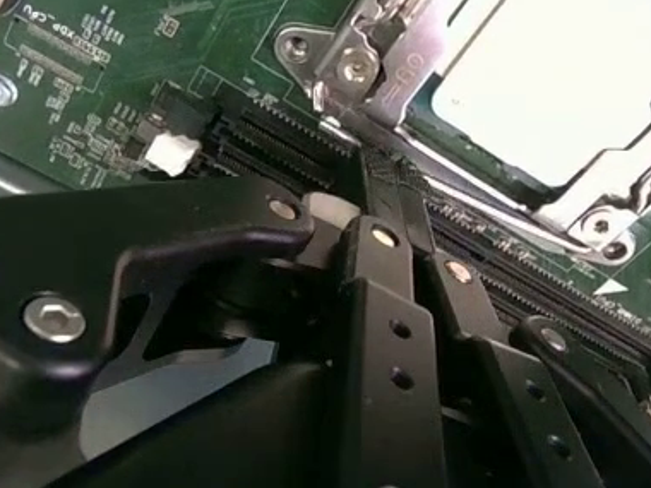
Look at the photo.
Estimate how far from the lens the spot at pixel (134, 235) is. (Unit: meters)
0.088 m
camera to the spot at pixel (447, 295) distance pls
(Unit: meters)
0.114 m
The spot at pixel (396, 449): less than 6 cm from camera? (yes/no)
No
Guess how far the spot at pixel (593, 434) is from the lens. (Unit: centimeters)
10.2 cm
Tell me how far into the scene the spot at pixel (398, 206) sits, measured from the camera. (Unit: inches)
5.3 in
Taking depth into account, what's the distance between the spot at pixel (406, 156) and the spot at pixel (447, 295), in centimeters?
5.1 cm
